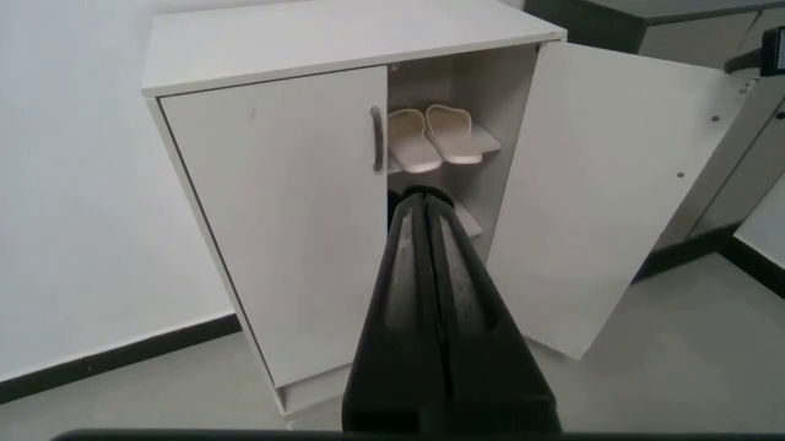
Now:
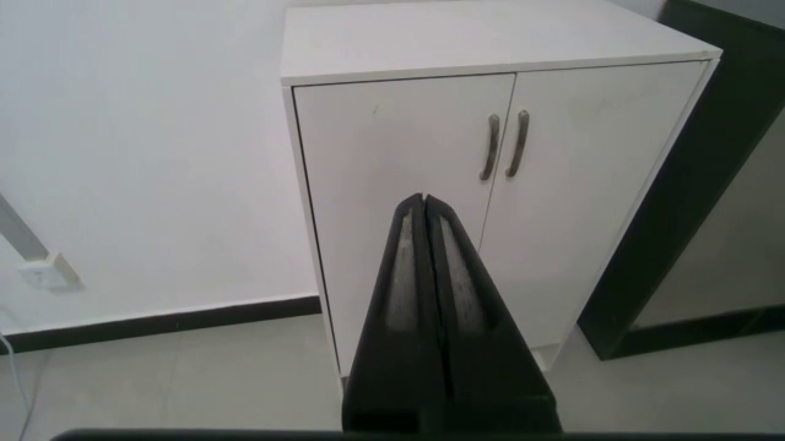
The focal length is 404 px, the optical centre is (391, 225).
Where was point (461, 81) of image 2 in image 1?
[335, 77]
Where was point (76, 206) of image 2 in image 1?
out of view
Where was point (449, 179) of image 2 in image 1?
[343, 174]
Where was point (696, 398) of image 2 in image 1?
[608, 345]
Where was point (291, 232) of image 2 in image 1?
[203, 250]
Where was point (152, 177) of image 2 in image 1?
[29, 212]
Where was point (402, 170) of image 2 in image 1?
[294, 171]
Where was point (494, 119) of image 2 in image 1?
[375, 111]
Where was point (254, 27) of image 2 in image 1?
[121, 40]
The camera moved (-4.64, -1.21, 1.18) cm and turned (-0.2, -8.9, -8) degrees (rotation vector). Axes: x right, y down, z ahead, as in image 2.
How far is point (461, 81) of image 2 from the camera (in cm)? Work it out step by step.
Match in image 1: (335, 77)
Lens distortion: small
Corrected for the turn = (335, 77) rotated by (0.2, 8.9, 8) degrees = (419, 74)
Parallax in x = 419 − 461 = -42 px
Pixels from centre = 419 − 391 = 28 px
Depth = (focal length × move right − pixels from centre × move ahead) / parallax = (404 × (-4.64) − 28 × 1.18) / (-42) = (-1874.56 − 33.04) / (-42) = -1907.6 / (-42) = 45.4 cm
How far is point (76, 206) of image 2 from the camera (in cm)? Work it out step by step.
Match in image 1: out of view, so can't triangulate
Depth ≈ 78.8 cm
